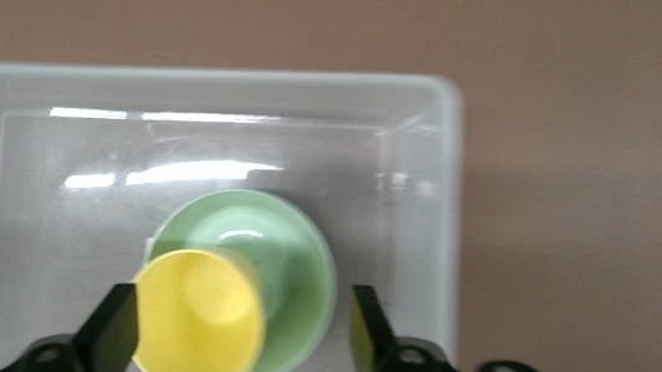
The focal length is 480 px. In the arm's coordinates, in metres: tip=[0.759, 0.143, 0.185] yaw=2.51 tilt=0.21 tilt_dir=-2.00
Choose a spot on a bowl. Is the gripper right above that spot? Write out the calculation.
Bowl: pixel (296, 267)
Spot straight below the gripper: (271, 258)
Offset right in the image ≈ 0.019 m
Offset up in the image ≈ -0.006 m
Image right, in the arm's axes = (cos(yaw), sin(yaw)) = (cos(2.51), sin(2.51)) = (-0.807, 0.590)
Image up, in the arm's axes = (-sin(yaw), cos(yaw)) = (-0.590, -0.807)
Move = offset right × image right + offset up × image up = 0.019 × (-0.807, 0.590) + (-0.006) × (-0.590, -0.807) = (-0.012, 0.016) m
Target = tip + move = (0.759, 0.143) + (-0.012, 0.016) = (0.747, 0.159) m
Distance to move = √((-0.012)² + 0.016²) = 0.02000 m
Lined up (within 0.02 m)? 0.02000 ≥ 0.02, so no
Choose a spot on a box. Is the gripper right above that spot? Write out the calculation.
Box: pixel (172, 75)
Spot straight below the gripper: (271, 258)
Offset right in the image ≈ -0.046 m
Offset up in the image ≈ 0.111 m
Image right, in the arm's axes = (cos(yaw), sin(yaw)) = (cos(2.51), sin(2.51)) = (-0.807, 0.590)
Image up, in the arm's axes = (-sin(yaw), cos(yaw)) = (-0.590, -0.807)
Move = offset right × image right + offset up × image up = -0.046 × (-0.807, 0.590) + 0.111 × (-0.590, -0.807) = (-0.028, -0.117) m
Target = tip + move = (0.759, 0.143) + (-0.028, -0.117) = (0.731, 0.026) m
Distance to move = √((-0.028)² + (-0.117)²) = 0.120 m
Lined up (within 0.02 m)? 0.120 ≥ 0.02, so no
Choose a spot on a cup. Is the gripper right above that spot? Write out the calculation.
Cup: pixel (198, 335)
Spot straight below the gripper: (271, 258)
Offset right in the image ≈ -0.047 m
Offset up in the image ≈ -0.046 m
Image right, in the arm's axes = (cos(yaw), sin(yaw)) = (cos(2.51), sin(2.51)) = (-0.807, 0.590)
Image up, in the arm's axes = (-sin(yaw), cos(yaw)) = (-0.590, -0.807)
Move = offset right × image right + offset up × image up = -0.047 × (-0.807, 0.590) + (-0.046) × (-0.590, -0.807) = (0.065, 0.009) m
Target = tip + move = (0.759, 0.143) + (0.065, 0.009) = (0.824, 0.152) m
Distance to move = √(0.065² + 0.009²) = 0.066 m
Lined up (within 0.02 m)? 0.066 ≥ 0.02, so no
